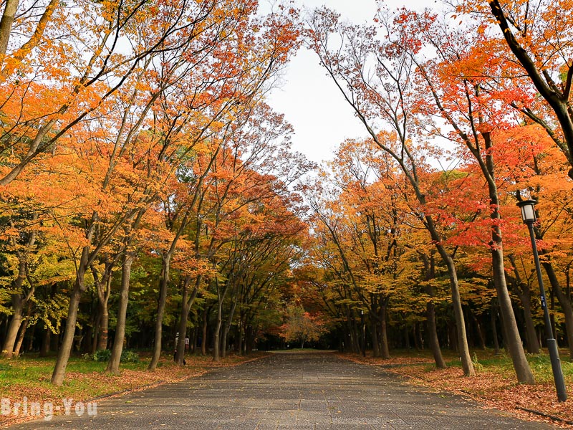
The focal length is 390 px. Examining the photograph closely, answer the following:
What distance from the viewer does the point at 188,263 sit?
55.3ft

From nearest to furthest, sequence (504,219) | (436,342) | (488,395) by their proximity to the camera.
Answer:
1. (488,395)
2. (504,219)
3. (436,342)

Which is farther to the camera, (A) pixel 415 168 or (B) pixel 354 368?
(B) pixel 354 368

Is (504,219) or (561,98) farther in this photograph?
(504,219)

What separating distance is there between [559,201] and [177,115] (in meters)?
14.6

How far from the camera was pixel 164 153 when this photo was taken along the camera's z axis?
12749 millimetres

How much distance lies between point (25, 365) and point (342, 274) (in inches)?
785

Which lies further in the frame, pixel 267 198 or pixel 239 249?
pixel 239 249

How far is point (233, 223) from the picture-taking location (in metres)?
21.2

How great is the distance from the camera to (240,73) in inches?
443

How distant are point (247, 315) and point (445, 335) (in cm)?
2442

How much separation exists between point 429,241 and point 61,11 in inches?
593

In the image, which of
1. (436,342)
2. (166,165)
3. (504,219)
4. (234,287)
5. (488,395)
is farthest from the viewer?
(234,287)

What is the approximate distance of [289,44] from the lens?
11.3 metres

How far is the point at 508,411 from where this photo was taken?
755cm

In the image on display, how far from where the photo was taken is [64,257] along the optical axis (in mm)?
20403

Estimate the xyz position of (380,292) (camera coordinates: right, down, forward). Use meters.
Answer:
(5.16, 4.22, 21.09)

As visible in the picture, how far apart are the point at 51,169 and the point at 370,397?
1098 cm

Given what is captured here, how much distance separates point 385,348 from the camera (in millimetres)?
23697

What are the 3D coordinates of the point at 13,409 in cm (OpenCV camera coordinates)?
(-527, 376, 748)

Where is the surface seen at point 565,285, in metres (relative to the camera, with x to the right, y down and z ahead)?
(13.82, 3.49, 19.04)

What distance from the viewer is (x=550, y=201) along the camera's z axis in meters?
15.1

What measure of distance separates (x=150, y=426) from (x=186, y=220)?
10.0m
